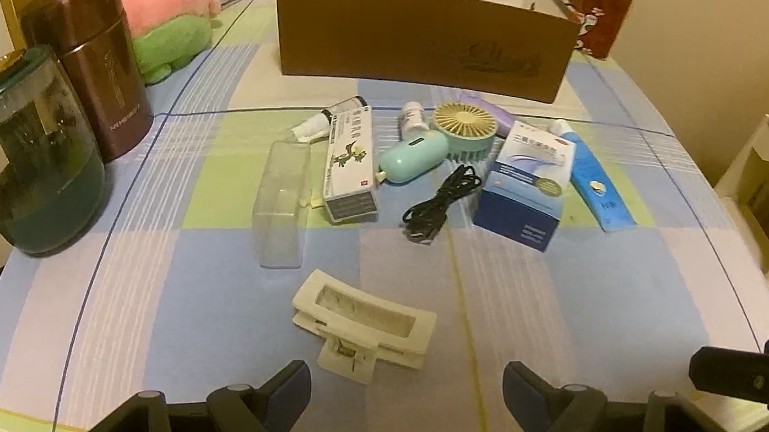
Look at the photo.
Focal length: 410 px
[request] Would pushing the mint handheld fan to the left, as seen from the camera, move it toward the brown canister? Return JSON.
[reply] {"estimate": "yes"}
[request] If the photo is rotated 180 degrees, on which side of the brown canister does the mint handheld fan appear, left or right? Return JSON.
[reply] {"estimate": "left"}
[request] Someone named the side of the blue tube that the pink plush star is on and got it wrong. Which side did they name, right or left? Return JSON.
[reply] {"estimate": "right"}
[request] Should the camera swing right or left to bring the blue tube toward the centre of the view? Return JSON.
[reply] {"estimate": "right"}
